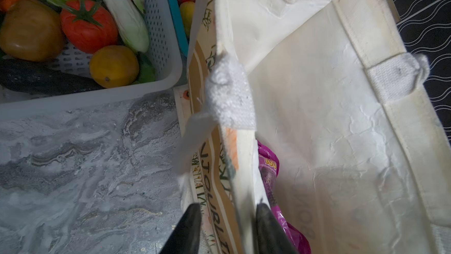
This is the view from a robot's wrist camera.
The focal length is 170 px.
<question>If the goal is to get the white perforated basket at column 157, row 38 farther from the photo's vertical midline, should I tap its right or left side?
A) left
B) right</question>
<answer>B</answer>
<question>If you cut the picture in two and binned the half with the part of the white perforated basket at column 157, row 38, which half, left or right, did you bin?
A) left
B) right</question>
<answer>A</answer>
